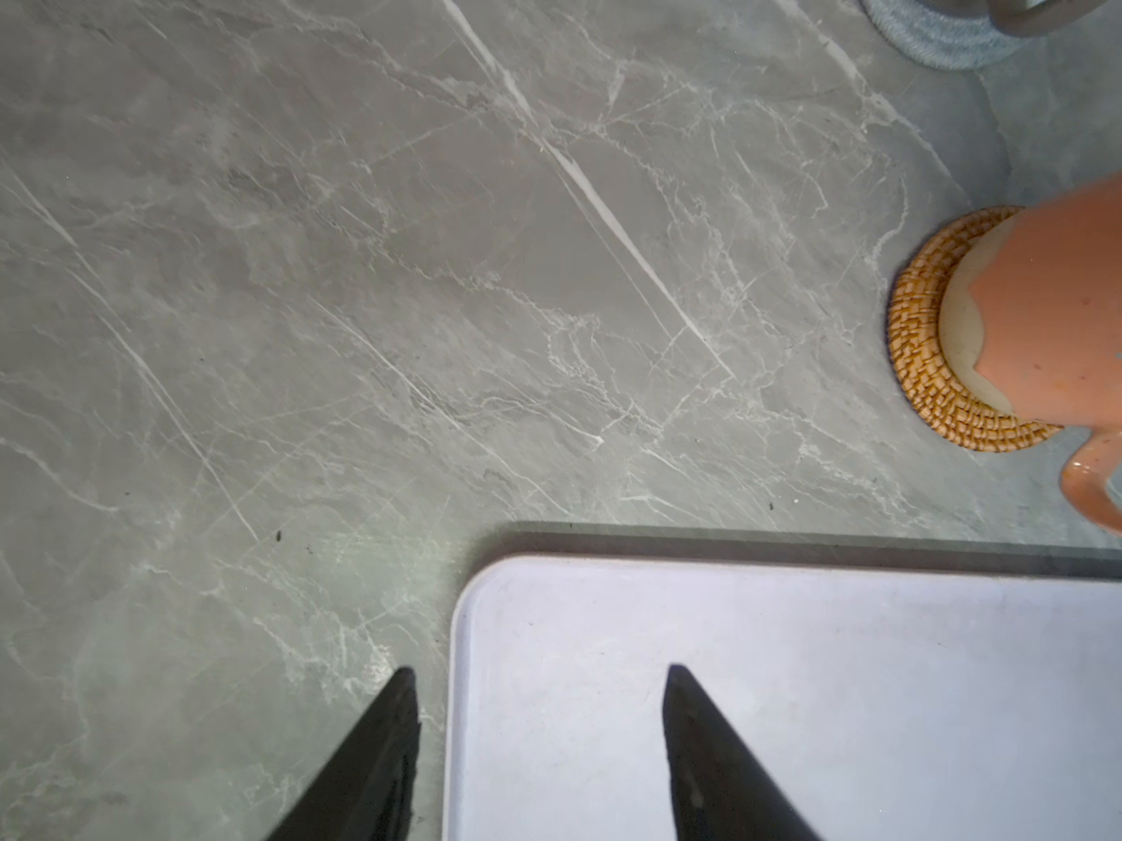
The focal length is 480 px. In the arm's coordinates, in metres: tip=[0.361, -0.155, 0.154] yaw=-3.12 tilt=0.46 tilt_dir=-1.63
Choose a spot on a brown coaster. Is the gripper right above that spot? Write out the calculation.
Brown coaster: pixel (985, 430)
Spot straight below the gripper: (533, 530)
Offset right in the picture ≈ 0.216 m
Offset up in the picture ≈ 0.045 m
Picture right, in the arm's axes = (cos(yaw), sin(yaw)) = (cos(-3.12), sin(-3.12)) = (-1.000, -0.022)
Picture up, in the arm's axes = (-sin(yaw), cos(yaw)) = (0.022, -1.000)
Move = offset right × picture right + offset up × picture up = 0.216 × (-1.000, -0.022) + 0.045 × (0.022, -1.000) = (-0.215, -0.050) m
New position = tip + move = (0.361, -0.155) + (-0.215, -0.050) = (0.146, -0.205) m
Length of the move = √((-0.215)² + (-0.050)²) = 0.221 m
Lined up (within 0.02 m)? 0.221 ≥ 0.02, so no
